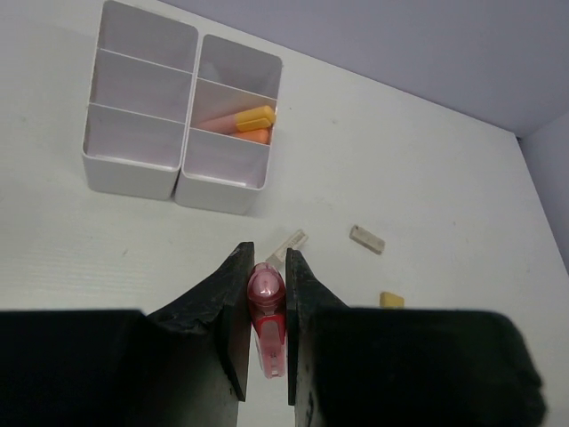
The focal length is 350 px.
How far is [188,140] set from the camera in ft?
1.189

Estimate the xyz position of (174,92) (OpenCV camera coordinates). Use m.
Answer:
(-0.122, -0.138, 0.386)

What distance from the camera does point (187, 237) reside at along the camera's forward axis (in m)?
0.410

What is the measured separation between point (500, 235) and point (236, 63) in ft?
1.855

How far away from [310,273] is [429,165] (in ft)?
2.023

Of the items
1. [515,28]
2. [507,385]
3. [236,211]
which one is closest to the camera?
[507,385]

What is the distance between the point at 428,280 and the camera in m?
0.533

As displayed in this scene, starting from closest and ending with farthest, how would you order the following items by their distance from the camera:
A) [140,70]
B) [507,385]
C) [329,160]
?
1. [507,385]
2. [140,70]
3. [329,160]

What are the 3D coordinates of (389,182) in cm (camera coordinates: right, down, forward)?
(17.8, -5.7, 59.0)

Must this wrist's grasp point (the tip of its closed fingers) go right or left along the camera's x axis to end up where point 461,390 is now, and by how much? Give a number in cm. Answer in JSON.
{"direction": "right", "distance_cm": 2.1}

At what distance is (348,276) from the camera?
1.568 feet

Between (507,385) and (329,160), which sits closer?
(507,385)

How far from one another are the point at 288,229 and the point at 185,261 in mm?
143

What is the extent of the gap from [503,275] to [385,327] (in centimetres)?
69.3

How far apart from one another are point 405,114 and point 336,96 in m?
0.162

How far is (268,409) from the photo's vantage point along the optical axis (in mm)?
367

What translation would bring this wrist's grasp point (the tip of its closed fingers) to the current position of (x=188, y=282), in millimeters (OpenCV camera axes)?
(-100, 56, 236)

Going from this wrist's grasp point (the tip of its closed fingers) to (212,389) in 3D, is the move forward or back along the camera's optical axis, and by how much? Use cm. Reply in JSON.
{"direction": "back", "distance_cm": 8.5}

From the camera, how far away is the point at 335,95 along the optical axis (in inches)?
24.72

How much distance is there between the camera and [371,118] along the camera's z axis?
64.1 cm

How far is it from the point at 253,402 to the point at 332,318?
0.380 meters

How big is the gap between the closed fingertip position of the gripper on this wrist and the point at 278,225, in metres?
0.317

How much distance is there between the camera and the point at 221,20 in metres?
0.584

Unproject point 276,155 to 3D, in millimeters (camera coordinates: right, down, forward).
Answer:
(-11, -91, 516)

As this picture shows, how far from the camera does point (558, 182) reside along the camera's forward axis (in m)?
0.775

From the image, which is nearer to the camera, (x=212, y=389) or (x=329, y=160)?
(x=212, y=389)

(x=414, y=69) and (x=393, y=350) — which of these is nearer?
(x=393, y=350)
